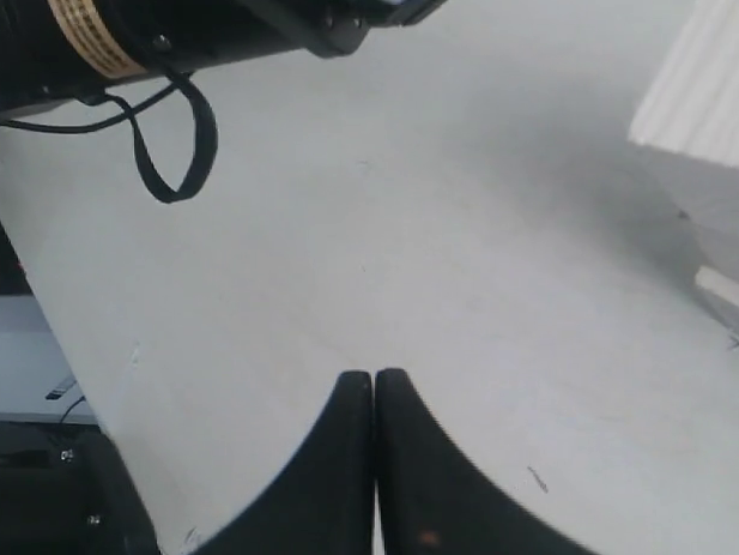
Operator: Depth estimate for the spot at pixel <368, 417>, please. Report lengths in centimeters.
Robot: 9.7 centimeters
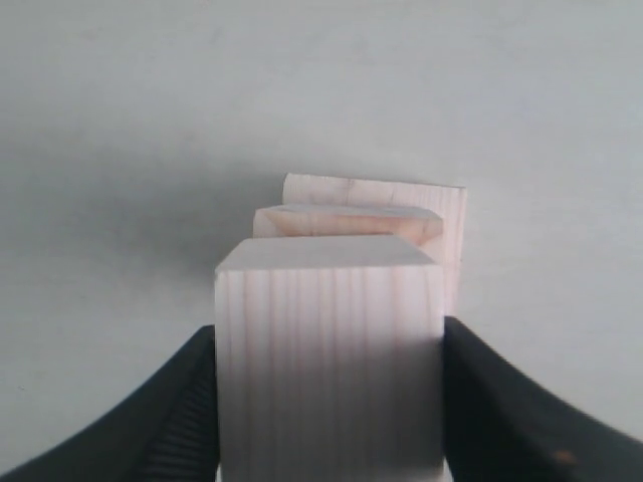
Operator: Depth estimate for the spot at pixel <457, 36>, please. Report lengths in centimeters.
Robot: 27.9 centimeters
